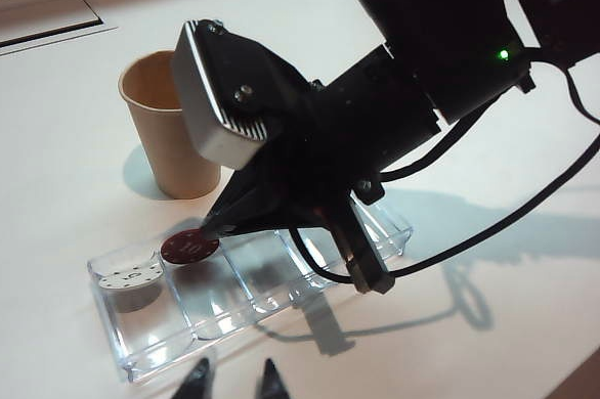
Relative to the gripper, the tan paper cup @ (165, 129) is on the left.
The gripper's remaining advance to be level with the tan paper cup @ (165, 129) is 0.218 metres.
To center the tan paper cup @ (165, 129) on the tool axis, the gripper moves 0.068 metres left and 0.032 metres down.
